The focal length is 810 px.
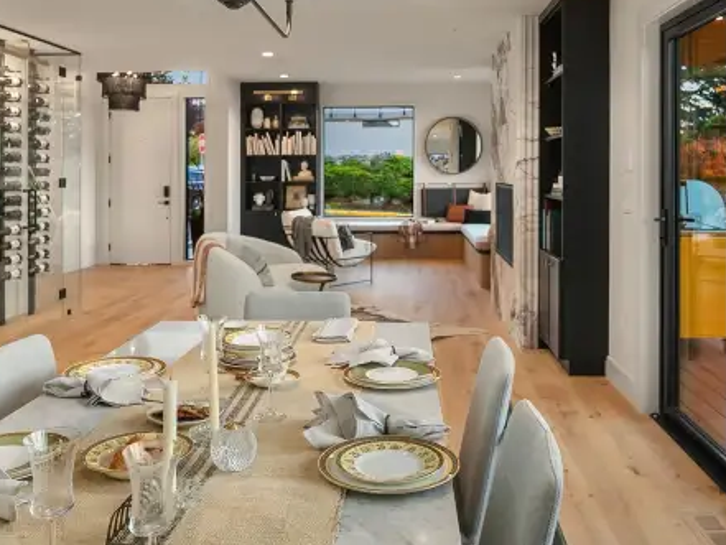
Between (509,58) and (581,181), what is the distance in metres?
1.97

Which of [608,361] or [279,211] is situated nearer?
[608,361]

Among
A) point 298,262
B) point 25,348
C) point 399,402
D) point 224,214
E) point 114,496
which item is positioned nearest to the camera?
point 114,496

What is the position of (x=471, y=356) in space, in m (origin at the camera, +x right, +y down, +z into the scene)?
(0.77, 0.60, 5.75)

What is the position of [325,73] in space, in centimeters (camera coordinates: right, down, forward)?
(-48, -252, 1037)

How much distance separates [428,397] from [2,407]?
1.10m

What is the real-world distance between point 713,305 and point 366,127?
936 cm

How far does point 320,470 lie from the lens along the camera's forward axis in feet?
4.74

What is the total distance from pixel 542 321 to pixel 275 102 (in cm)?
656

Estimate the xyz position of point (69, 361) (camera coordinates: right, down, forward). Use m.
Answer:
(-2.02, 0.61, 5.61)

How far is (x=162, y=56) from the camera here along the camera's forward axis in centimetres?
842

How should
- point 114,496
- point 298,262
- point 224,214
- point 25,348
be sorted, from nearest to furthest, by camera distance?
point 114,496 < point 25,348 < point 298,262 < point 224,214

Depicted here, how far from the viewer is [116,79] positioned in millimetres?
10885

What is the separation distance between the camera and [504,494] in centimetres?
145

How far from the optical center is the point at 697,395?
3.95 meters

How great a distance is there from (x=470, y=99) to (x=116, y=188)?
212 inches

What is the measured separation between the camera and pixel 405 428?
1622 millimetres

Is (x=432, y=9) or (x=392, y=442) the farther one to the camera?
(x=432, y=9)

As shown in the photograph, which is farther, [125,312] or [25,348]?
[125,312]

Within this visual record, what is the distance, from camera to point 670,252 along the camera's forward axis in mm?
4168

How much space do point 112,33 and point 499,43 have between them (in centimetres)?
347

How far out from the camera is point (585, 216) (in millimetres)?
5285

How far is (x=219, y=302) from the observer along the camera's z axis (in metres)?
5.42
